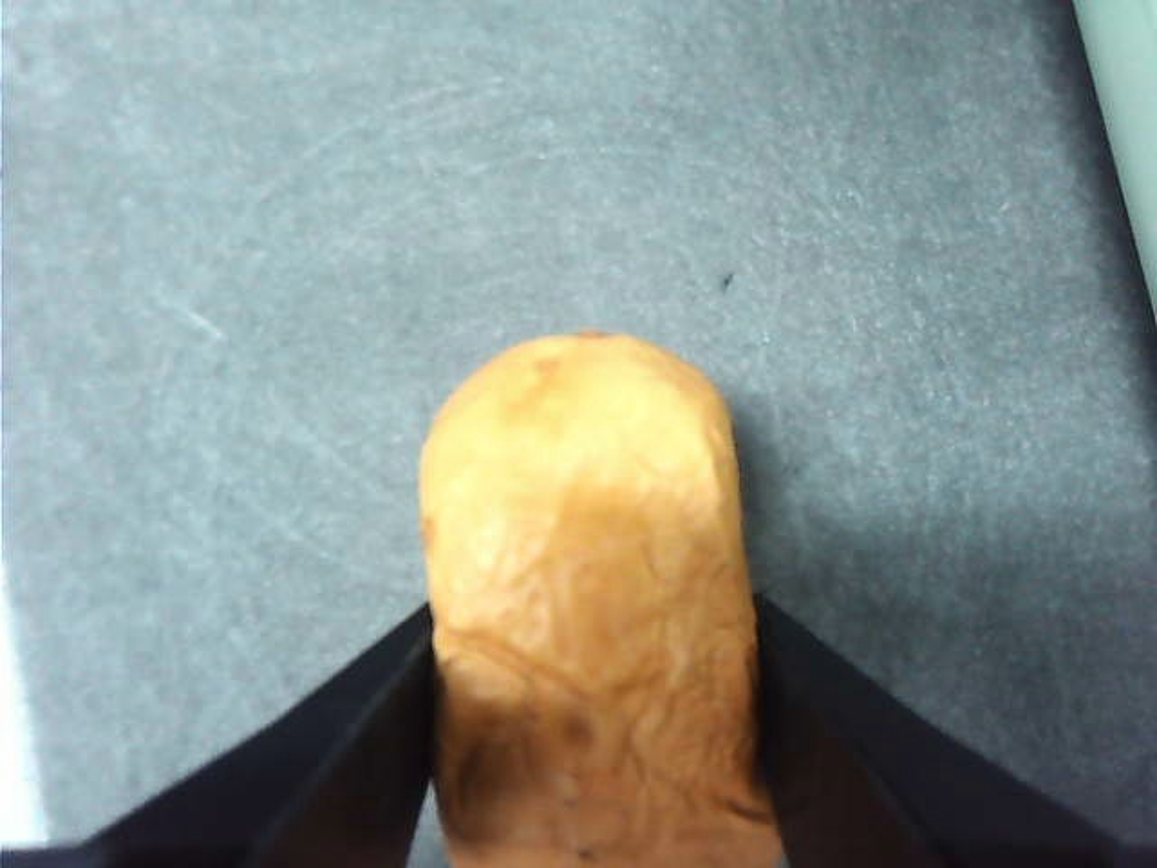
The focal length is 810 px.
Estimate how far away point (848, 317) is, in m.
0.160
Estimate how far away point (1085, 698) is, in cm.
15.5
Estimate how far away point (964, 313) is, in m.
0.161
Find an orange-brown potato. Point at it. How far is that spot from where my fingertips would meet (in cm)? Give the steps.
Where the fingertips would meet: at (599, 626), depth ~ 12.3 cm
Orange-brown potato: at (590, 543), depth ~ 9.6 cm
Forward = object depth - fingertip depth = 9.6 - 12.3 = -2.7 cm
Right of the fingertips ~ -0.1 cm
Down from the fingertips ~ -1.6 cm
Total distance = sqrt(forward**2 + right**2 + down**2) = sqrt((-2.7)**2 + (-0.1)**2 + (-1.6)**2) = 3.1 cm
